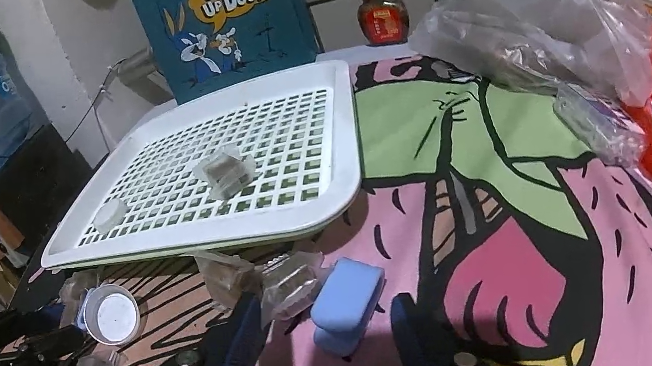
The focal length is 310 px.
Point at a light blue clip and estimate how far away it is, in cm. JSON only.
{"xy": [347, 309], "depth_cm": 11.8}
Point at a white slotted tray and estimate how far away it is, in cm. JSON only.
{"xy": [342, 125], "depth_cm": 19.7}
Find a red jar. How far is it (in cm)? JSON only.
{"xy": [384, 16], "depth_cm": 39.7}
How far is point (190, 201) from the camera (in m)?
0.23
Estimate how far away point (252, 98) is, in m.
0.34
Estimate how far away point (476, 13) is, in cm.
24.8
